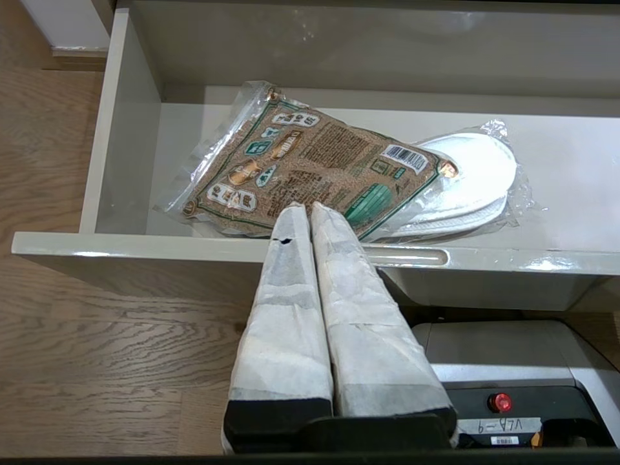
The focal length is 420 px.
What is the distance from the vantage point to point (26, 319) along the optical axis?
0.888 meters

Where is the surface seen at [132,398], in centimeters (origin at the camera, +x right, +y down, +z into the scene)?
(-37.7, 35.2, 86.0)

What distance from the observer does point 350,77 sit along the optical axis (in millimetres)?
597

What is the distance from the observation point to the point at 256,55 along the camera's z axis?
549mm

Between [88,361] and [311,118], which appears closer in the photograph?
[311,118]

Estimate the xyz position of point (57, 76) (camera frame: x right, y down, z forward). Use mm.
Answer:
(-680, -421, 1082)

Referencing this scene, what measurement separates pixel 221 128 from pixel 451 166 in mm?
312

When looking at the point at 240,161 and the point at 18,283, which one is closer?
the point at 240,161

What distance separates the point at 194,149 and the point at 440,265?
38.9 centimetres

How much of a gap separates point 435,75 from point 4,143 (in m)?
1.036

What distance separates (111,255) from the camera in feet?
1.030

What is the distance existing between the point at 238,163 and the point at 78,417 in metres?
0.685

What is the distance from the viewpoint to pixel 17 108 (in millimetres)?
1043

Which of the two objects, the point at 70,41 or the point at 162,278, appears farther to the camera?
the point at 70,41

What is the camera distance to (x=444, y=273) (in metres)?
0.342

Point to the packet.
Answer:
[303, 168]

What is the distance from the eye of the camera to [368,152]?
1.720 feet

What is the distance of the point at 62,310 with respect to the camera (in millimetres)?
899
